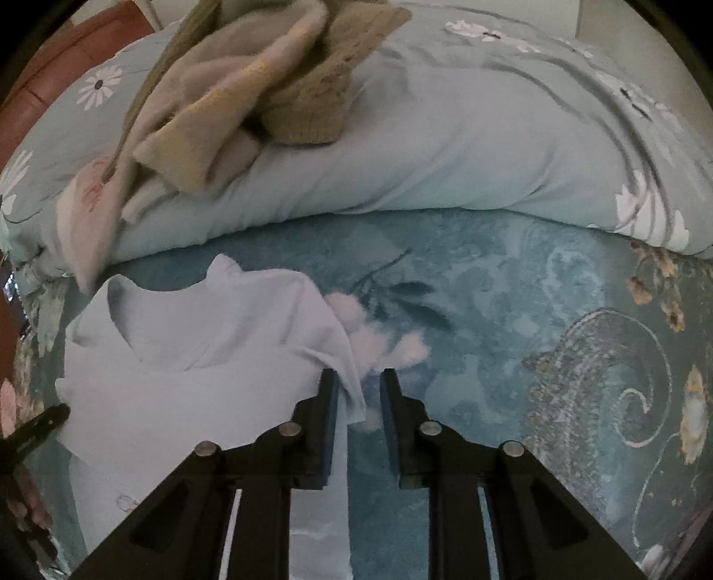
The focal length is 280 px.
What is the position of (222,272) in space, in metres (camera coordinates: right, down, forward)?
(-0.085, -0.019, 0.160)

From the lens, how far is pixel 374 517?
0.113 m

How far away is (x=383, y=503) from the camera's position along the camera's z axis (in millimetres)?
116

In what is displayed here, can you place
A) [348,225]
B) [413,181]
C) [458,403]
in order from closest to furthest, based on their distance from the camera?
[458,403] < [413,181] < [348,225]

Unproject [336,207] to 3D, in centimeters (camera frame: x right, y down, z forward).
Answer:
(-1.2, -6.2, 17.3)

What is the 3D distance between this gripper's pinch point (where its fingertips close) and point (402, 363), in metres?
0.028

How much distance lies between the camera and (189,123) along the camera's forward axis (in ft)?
0.369

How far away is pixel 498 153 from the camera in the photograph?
0.461 feet

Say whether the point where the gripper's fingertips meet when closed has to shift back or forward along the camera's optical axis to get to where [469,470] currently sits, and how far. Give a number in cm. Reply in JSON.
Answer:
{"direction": "back", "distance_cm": 7.0}

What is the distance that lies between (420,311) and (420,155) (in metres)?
0.095

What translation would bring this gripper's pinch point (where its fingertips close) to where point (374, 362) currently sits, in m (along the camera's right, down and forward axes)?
(0.010, -0.004, 0.017)

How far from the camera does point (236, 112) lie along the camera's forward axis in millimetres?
125

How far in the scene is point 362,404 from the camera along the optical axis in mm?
137

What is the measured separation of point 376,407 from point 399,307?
2.24 inches

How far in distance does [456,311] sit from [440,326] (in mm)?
12

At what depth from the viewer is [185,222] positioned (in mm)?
181

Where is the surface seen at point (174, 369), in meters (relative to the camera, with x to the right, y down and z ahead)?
(-0.131, 0.048, 0.162)

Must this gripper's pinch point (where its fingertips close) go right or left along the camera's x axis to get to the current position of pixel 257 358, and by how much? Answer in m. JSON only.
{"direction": "left", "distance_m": 0.057}

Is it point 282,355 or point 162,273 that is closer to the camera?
point 282,355

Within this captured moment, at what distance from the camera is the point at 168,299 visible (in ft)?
0.618

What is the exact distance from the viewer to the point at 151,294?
0.638 feet

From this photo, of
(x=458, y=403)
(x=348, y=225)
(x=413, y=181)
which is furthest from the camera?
(x=348, y=225)

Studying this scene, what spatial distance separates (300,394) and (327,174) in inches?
5.13

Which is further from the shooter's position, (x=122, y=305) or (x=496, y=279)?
(x=122, y=305)

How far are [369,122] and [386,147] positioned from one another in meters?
0.026

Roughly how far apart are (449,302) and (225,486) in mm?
139

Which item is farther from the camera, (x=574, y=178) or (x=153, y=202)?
(x=153, y=202)
